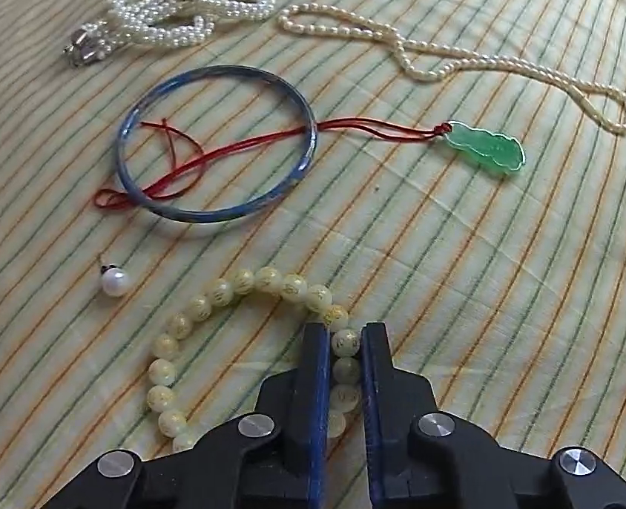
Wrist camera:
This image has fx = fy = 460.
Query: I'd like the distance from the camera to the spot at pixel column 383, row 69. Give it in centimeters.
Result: 16.7 centimeters
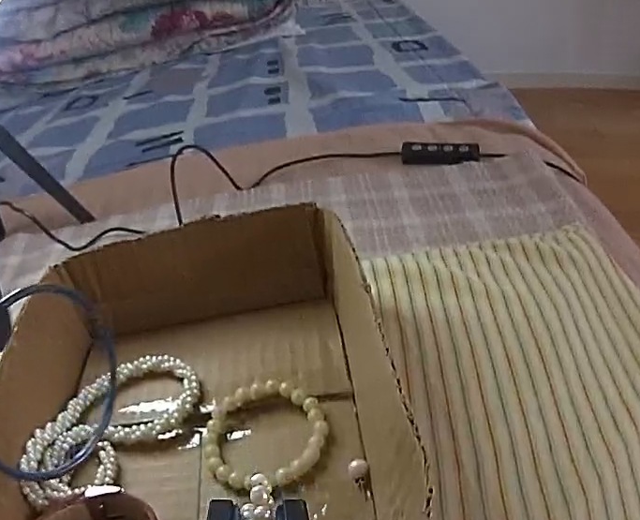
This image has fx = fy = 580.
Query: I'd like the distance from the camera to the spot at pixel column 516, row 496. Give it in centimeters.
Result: 21.8 centimeters
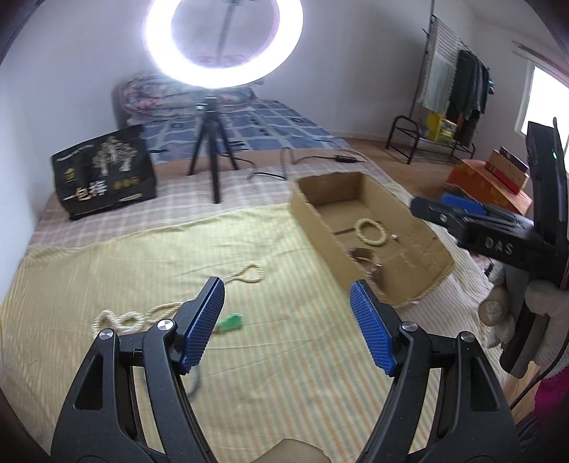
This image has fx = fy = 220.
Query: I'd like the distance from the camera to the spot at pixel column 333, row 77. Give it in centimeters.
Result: 146.5 centimeters
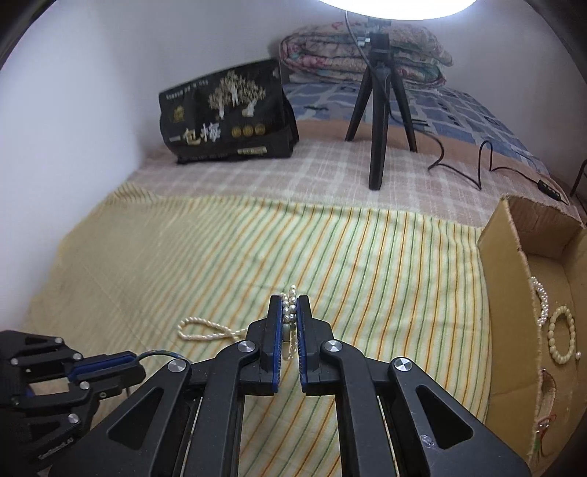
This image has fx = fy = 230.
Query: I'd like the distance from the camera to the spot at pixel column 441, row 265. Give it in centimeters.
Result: 16.3 centimeters
